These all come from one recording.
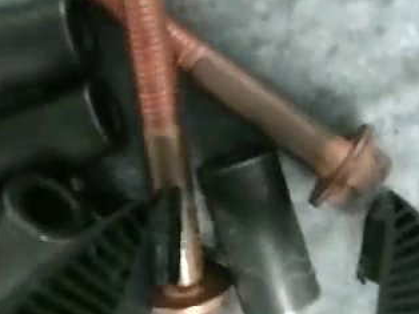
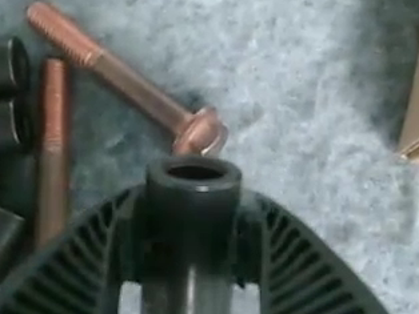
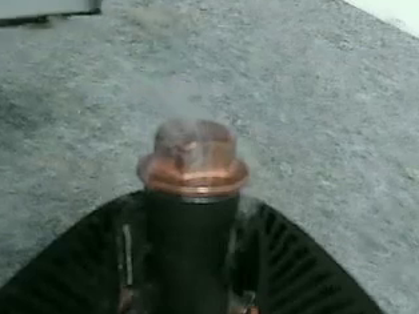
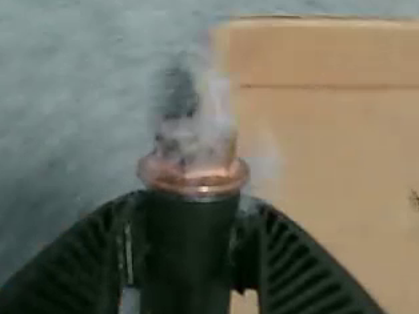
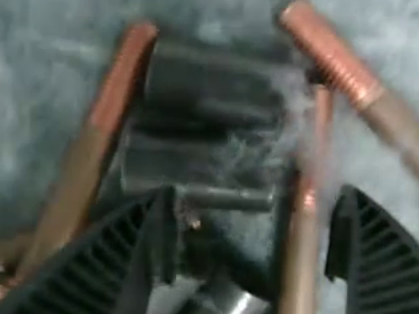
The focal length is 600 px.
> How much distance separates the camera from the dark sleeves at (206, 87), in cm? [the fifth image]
13.0 cm
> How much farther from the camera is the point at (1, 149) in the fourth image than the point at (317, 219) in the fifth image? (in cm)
12.4 cm
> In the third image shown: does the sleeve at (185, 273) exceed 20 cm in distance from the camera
no
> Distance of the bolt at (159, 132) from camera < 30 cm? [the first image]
yes
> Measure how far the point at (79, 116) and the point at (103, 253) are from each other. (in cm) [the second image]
8.6 cm
